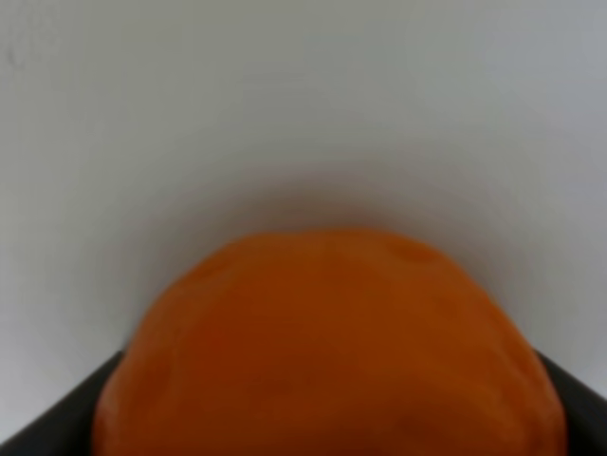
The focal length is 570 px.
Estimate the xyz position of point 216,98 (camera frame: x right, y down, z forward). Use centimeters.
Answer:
(-1.7, -2.6, 11.4)

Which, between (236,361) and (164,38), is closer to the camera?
(236,361)

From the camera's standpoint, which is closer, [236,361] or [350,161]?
[236,361]

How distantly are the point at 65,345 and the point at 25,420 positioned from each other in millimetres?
39

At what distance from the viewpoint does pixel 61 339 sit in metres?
0.13

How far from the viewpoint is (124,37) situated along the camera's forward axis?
0.11 metres

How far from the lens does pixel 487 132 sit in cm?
11.6

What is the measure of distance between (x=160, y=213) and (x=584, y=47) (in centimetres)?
9.1

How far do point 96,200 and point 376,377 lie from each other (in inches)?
2.86

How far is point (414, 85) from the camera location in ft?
0.37

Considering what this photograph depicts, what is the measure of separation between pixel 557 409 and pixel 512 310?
0.03m

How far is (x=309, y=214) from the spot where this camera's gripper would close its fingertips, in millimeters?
34

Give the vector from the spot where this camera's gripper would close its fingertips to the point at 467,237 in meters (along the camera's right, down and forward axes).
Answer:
(0.030, -0.029, 0.002)

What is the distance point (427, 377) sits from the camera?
0.08 meters

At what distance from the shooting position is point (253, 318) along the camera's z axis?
0.08 m

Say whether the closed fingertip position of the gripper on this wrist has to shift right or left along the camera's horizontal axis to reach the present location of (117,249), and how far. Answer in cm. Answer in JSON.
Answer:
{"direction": "left", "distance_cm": 4.4}

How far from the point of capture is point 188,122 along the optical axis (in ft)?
0.38

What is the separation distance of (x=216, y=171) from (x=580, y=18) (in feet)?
0.25

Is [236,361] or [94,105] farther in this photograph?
[94,105]

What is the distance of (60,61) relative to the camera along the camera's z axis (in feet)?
0.37

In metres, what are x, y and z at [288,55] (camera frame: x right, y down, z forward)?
(-0.003, -0.034, 0.112)

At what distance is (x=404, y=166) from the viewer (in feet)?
0.39

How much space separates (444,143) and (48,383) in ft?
0.33

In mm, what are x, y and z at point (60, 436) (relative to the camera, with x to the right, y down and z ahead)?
(-39, 33, 93)
